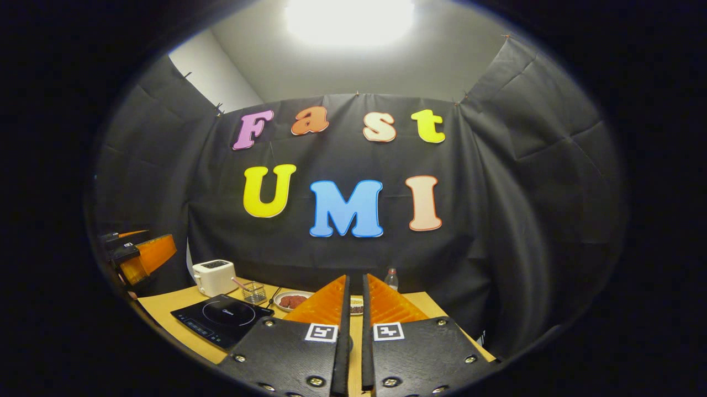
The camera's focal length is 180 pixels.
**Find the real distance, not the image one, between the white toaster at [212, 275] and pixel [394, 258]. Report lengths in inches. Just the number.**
33.7

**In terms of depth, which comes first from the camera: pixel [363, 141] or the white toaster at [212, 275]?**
white toaster at [212, 275]

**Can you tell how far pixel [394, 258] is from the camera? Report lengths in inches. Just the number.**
32.1

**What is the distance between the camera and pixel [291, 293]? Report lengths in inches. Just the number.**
28.2

